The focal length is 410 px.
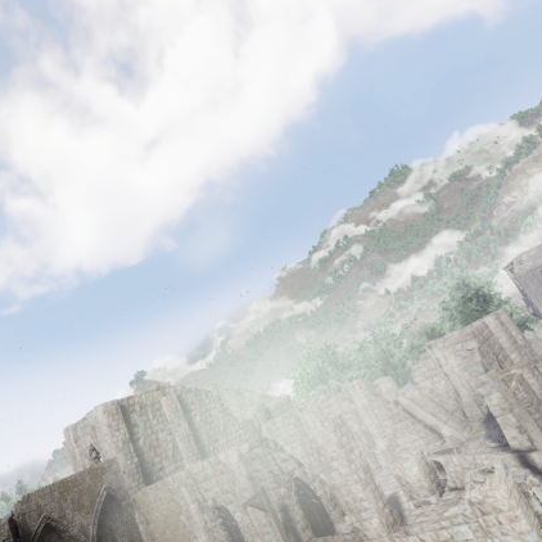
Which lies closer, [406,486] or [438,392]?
[406,486]

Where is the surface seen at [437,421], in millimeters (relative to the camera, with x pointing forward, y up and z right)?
(28599, -10094, 10647)

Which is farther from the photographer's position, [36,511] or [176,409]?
[176,409]

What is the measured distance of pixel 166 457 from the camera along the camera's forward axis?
27893 mm

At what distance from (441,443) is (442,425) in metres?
1.91

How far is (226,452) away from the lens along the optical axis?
20.0 meters

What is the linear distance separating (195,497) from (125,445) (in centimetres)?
690

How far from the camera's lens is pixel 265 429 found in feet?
119

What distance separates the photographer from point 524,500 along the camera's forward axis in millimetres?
14530

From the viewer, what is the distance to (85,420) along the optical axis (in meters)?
27.6

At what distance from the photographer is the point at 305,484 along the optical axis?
22234 millimetres

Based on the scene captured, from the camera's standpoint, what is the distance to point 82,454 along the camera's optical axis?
91.1 ft

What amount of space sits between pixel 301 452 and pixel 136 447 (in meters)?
14.3

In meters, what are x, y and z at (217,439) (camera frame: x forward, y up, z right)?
(32.11, -13.57, -4.48)

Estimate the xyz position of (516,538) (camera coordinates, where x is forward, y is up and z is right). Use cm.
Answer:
(1377, -841, 749)

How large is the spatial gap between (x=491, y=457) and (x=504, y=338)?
9571 mm

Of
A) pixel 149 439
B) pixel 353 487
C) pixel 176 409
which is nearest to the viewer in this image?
pixel 353 487

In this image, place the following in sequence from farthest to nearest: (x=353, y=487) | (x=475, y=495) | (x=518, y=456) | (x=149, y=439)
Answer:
(x=149, y=439), (x=518, y=456), (x=353, y=487), (x=475, y=495)

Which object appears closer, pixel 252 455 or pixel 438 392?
pixel 252 455

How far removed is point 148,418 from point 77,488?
7086mm

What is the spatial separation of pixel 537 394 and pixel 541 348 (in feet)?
107

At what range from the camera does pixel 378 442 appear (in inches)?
1201

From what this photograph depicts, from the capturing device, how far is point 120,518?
76.5 feet
